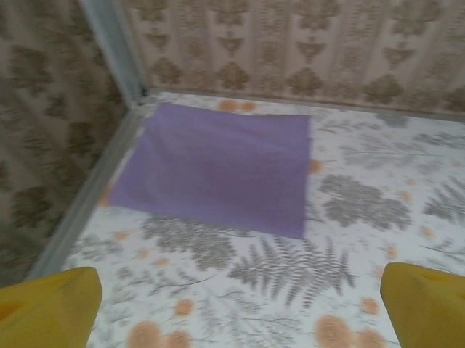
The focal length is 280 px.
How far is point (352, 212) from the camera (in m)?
0.40
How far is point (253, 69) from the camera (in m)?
0.54
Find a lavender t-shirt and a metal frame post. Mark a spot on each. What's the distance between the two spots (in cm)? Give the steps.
Lavender t-shirt: at (219, 163), depth ~ 44.4 cm
Metal frame post: at (112, 43), depth ~ 52.5 cm
Gap across the image ~ 30.5 cm
Depth gap = 52.5 - 44.4 = 8.1 cm
Distance = sqrt(gap across the image**2 + depth gap**2) = sqrt(30.5**2 + 8.1**2) = 31.6 cm
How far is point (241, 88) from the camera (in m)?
0.58
